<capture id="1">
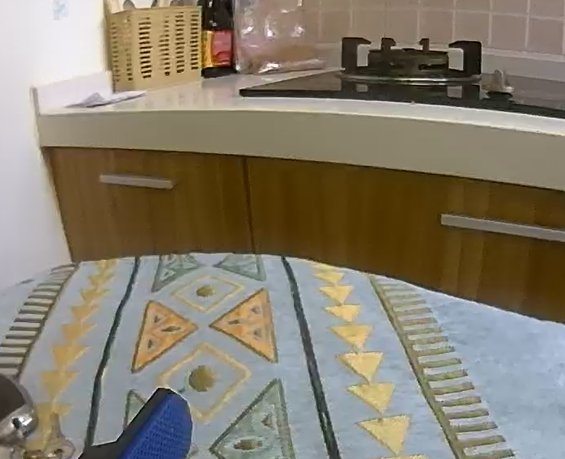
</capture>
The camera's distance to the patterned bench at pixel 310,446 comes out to 230 mm.
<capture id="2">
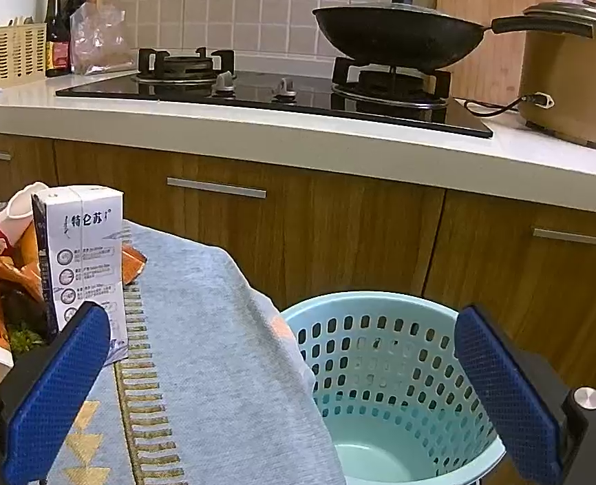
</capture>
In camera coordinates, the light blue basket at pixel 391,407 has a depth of 533 mm.
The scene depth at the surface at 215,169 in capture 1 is 572 mm.
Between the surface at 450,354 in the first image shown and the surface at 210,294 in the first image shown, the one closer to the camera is the surface at 450,354 in the first image shown.
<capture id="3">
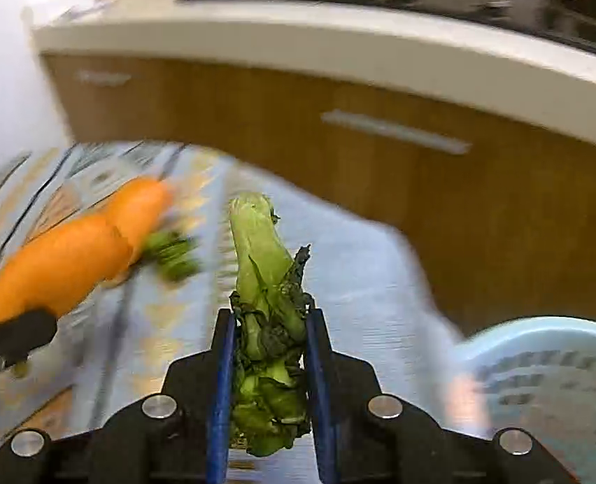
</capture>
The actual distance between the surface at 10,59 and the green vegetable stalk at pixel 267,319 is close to 798 mm.
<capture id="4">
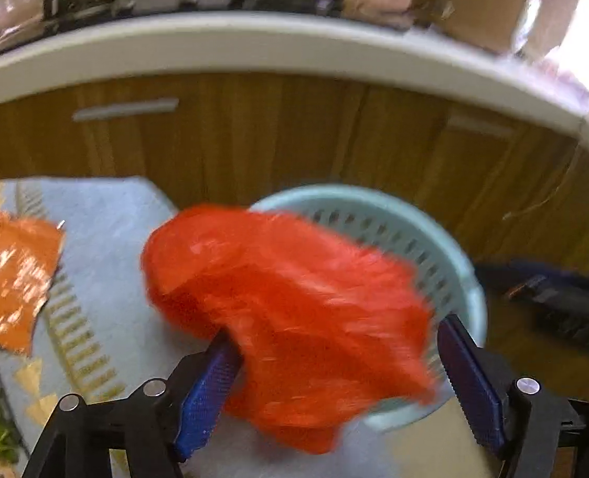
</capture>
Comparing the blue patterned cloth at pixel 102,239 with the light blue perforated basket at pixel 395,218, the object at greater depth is the light blue perforated basket.
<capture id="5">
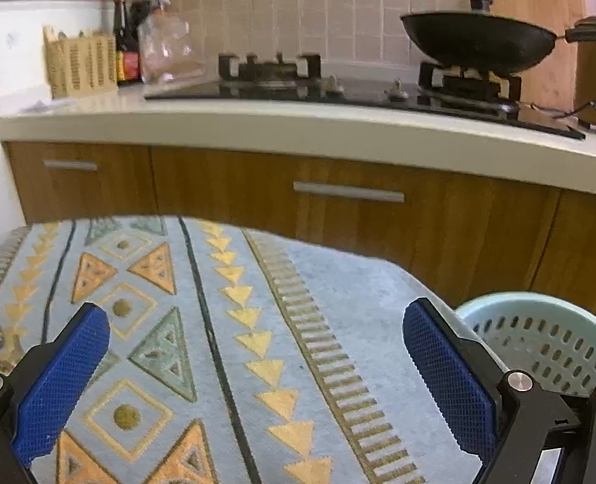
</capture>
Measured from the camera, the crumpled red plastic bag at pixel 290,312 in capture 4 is 114 mm away.
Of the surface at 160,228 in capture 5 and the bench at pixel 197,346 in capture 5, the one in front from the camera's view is the bench at pixel 197,346 in capture 5.
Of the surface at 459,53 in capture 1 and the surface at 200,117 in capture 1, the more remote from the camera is the surface at 459,53 in capture 1.
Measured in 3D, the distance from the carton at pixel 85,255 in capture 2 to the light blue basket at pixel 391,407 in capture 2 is 441 mm.
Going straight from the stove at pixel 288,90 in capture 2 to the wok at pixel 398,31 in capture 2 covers 193 mm.
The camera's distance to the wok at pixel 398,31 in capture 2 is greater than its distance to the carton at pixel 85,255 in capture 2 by 324 mm.
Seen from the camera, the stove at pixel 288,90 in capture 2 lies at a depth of 602 mm.
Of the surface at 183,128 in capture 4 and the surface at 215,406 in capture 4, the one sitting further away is the surface at 183,128 in capture 4.
